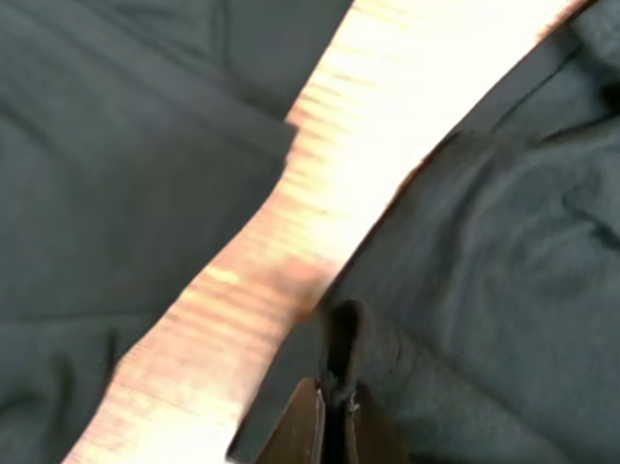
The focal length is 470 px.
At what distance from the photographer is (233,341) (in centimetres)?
20.6

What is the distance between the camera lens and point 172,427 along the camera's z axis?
208 mm

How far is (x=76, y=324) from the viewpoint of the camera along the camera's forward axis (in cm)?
19.1

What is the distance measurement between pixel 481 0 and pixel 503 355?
154 mm

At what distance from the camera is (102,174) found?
0.186m

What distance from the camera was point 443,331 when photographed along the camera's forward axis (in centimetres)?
19.8

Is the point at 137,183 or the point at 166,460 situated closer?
the point at 137,183

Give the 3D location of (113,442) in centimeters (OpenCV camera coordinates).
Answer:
(-8.5, 9.3, 20.9)

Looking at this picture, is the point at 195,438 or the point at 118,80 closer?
the point at 118,80

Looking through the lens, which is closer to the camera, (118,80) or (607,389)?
(118,80)

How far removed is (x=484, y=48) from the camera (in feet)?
0.650

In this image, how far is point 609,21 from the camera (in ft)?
0.602

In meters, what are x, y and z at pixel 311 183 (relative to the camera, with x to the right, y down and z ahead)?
(0.001, -0.021, 0.203)

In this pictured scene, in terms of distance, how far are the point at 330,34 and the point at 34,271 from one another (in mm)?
153

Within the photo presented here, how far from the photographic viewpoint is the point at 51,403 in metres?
0.194

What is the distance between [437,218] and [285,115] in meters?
0.077

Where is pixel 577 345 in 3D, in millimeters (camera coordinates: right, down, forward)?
(119, 51, 201)

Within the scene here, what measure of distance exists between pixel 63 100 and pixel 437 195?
15.0cm

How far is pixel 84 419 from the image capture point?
0.202 metres

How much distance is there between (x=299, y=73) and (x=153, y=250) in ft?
0.307
